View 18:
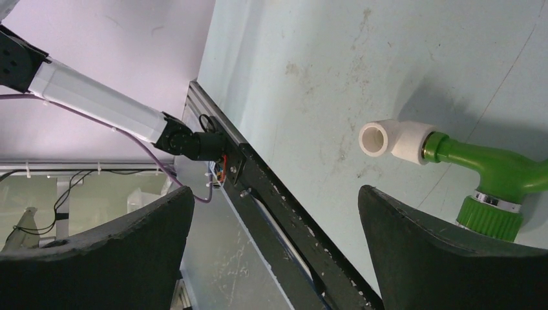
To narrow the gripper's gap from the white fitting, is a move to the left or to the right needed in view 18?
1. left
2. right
2. right

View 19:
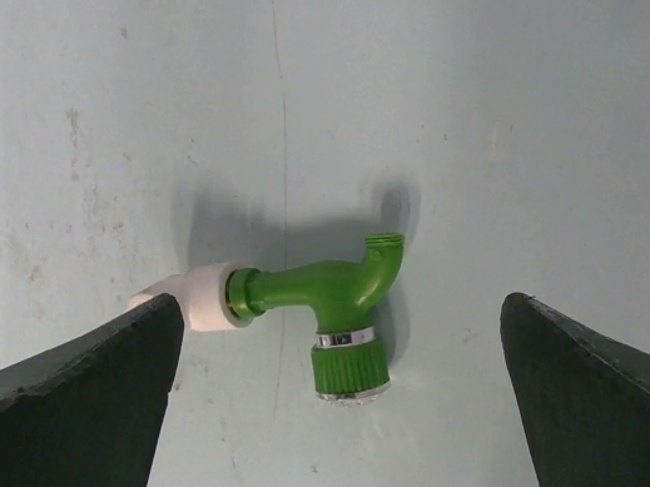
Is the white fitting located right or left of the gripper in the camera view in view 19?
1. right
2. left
2. left

